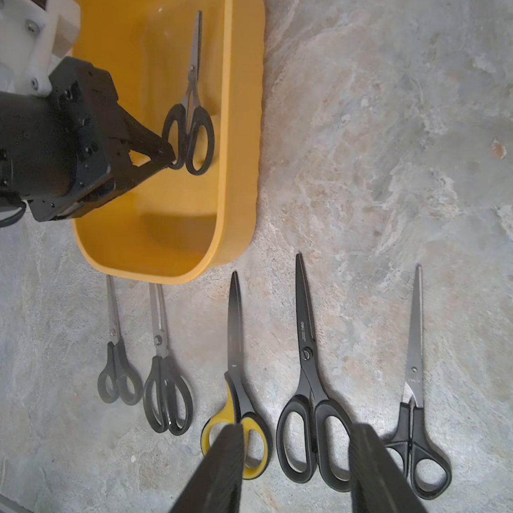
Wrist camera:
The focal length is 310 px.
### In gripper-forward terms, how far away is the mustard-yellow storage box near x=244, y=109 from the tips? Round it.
roughly 18 centimeters

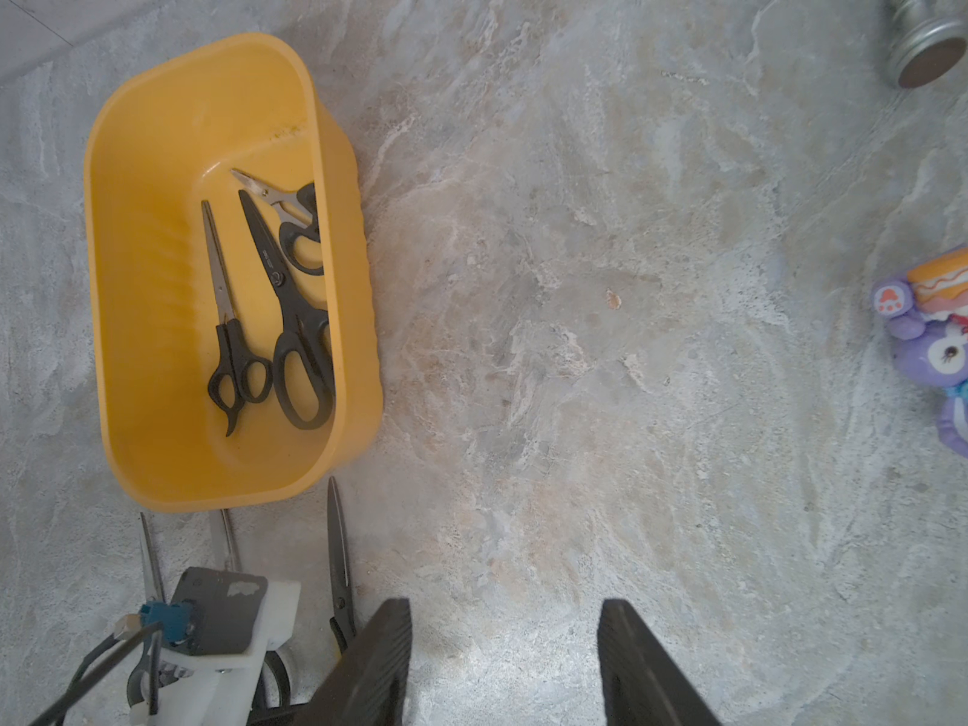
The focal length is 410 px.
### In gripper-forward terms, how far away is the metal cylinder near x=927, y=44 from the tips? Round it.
roughly 18 centimeters

